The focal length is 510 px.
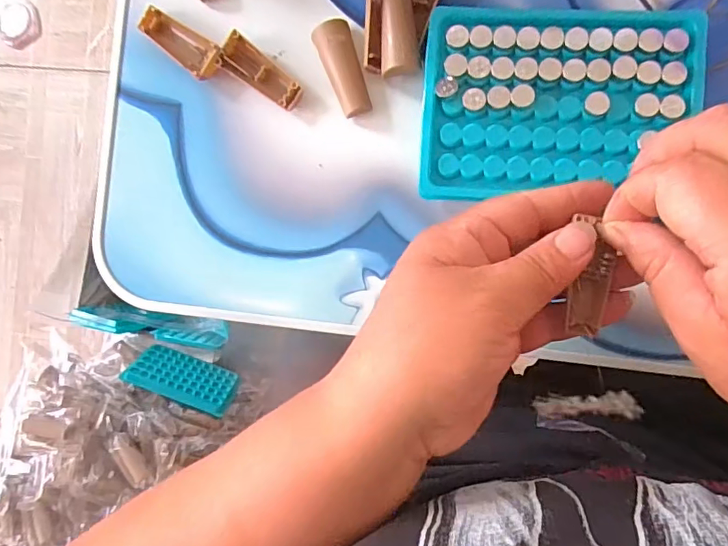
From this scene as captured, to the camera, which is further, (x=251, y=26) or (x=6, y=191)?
(x=6, y=191)

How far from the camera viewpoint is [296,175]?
0.940 ft

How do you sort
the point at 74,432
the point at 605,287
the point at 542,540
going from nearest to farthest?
the point at 542,540 < the point at 605,287 < the point at 74,432

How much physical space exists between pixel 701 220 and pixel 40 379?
0.66 m

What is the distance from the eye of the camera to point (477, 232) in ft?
0.67

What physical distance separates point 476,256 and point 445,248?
0.01 m

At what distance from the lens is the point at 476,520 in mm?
185

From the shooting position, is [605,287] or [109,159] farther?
[109,159]

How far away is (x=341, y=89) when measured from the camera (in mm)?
277

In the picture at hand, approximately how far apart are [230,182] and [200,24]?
0.293 ft

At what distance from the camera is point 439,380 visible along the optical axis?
0.17 meters

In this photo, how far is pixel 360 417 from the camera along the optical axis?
0.18 m

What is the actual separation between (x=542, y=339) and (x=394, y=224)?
0.10m

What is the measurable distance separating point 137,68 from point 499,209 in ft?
0.73

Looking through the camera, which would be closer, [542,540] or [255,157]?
[542,540]

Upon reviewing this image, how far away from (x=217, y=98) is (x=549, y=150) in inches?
7.30

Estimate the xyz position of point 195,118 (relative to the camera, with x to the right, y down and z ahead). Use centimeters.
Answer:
(-9.7, -8.9, 29.4)

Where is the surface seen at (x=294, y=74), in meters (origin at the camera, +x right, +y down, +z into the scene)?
(-0.039, -0.111, 0.285)

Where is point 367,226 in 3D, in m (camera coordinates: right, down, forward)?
(0.002, -0.025, 0.281)

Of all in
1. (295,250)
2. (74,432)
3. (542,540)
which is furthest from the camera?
(74,432)

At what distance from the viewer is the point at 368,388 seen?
0.18 m

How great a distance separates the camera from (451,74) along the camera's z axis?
0.26 metres

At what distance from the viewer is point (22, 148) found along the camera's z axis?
877 mm
